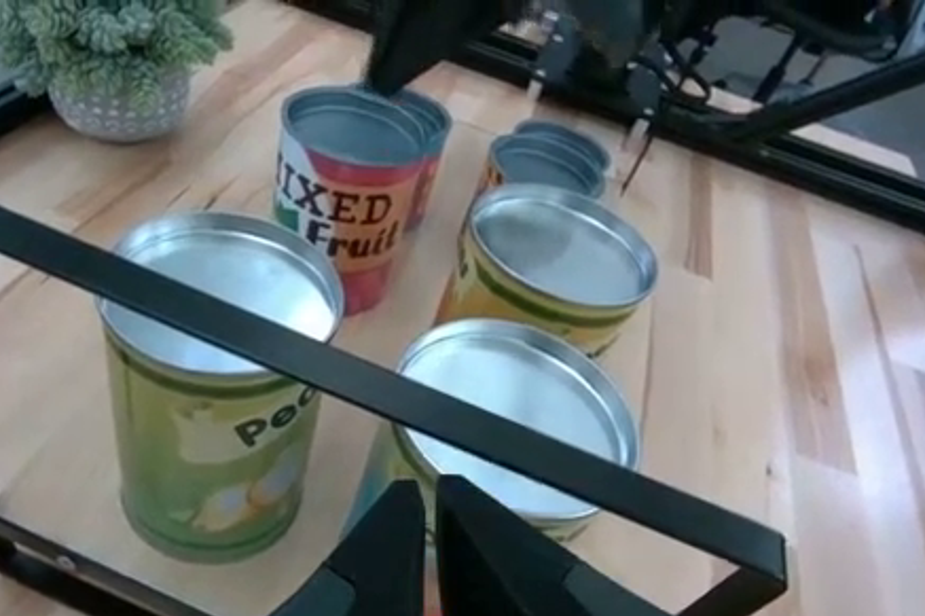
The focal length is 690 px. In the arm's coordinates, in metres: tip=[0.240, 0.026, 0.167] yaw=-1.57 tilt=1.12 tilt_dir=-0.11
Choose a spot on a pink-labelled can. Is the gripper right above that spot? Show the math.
Pink-labelled can: at (352, 140)
Where the gripper would land: below the picture
Error right in the picture ~ -0.002 m
Error up in the picture ~ 0.230 m
Picture right, in the arm's axes = (cos(yaw), sin(yaw)) = (cos(-1.57), sin(-1.57)) = (0.001, -1.000)
Picture up, in the arm's axes = (-sin(yaw), cos(yaw)) = (1.000, 0.001)
Move = error right * picture right + error up * picture up = -0.002 * (0.001, -1.000) + 0.230 * (1.000, 0.001) = (0.230, 0.002) m
Target = tip + move = (0.240, 0.026) + (0.230, 0.002) = (0.470, 0.028) m
Distance to move = sqrt(0.230**2 + 0.002**2) = 0.230 m
Lined up (within 0.02 m)? 0.230 >= 0.02, so no
